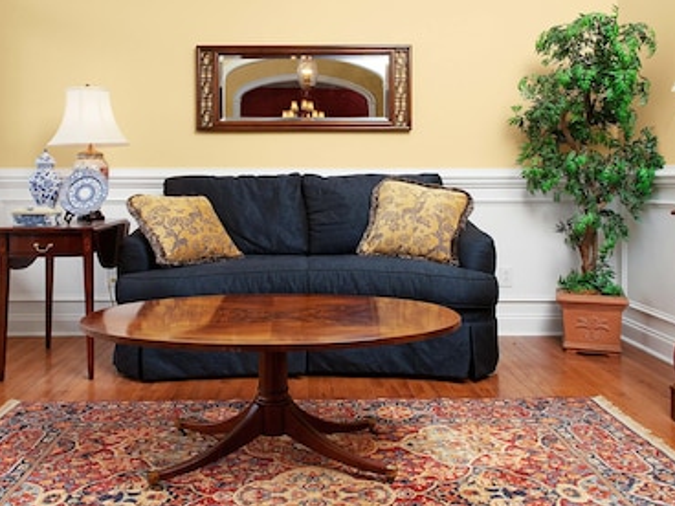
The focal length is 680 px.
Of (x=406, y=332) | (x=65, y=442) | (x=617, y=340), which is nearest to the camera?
(x=406, y=332)

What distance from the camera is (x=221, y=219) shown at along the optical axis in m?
3.62

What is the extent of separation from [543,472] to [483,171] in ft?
7.25

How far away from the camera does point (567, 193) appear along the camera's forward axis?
3.89 meters

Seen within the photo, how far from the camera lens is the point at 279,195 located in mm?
3702

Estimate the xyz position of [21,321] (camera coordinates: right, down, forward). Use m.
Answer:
(-1.85, 0.40, 3.92)

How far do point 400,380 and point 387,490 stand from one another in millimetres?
1146

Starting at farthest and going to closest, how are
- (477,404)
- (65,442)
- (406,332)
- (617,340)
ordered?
(617,340), (477,404), (65,442), (406,332)

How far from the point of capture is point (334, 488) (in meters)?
1.99

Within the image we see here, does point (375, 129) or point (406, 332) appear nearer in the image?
point (406, 332)

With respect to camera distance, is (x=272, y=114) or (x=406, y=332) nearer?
(x=406, y=332)

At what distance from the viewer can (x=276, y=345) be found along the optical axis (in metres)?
1.74

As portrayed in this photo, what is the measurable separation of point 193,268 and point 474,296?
4.20 ft

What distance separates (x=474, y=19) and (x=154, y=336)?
2.98 m

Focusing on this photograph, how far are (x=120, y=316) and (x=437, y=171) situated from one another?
2416mm

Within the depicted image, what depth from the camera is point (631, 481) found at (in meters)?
2.09

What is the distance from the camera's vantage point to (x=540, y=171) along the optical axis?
377cm

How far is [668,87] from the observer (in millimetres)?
3597

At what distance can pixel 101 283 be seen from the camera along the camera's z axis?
3942 millimetres

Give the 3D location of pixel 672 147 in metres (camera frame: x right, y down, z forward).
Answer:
(1.69, -0.54, 3.55)

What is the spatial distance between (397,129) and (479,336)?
4.64ft

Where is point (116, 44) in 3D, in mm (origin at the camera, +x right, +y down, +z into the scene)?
(-1289, -1213, 3832)

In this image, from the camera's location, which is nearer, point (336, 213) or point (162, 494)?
point (162, 494)
